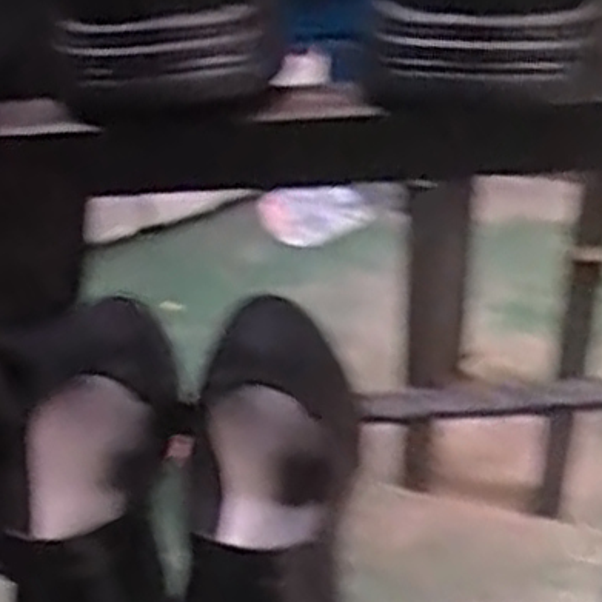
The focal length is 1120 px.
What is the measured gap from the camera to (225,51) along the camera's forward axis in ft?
1.207

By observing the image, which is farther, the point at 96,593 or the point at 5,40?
the point at 96,593

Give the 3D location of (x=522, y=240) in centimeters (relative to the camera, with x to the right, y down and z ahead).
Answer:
(36.5, -9.9, 186.6)

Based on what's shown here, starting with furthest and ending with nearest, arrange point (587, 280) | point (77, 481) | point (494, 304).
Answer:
point (494, 304) > point (587, 280) > point (77, 481)

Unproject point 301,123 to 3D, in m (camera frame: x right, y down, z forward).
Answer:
(0.000, -0.058, 0.371)

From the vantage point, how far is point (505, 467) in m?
1.520

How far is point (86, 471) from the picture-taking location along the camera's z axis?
0.660 metres

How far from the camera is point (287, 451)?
663 millimetres

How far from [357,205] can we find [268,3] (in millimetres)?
1748

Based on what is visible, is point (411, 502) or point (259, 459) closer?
point (259, 459)

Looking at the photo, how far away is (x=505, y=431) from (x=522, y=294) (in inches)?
18.27

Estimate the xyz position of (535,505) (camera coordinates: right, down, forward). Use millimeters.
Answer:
(320, 280, 1541)

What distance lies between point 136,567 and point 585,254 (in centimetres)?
86.2

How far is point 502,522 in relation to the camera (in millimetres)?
1471

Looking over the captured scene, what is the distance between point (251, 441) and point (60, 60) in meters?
0.355

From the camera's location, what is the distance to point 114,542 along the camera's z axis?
20.17 inches

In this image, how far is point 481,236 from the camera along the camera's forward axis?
1849mm

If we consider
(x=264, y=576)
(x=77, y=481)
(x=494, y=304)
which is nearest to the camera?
(x=264, y=576)

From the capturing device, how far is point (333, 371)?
62.6cm

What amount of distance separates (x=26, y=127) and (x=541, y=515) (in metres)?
1.295

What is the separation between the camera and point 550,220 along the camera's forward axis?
1.860 m

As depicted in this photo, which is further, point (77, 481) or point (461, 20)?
point (77, 481)
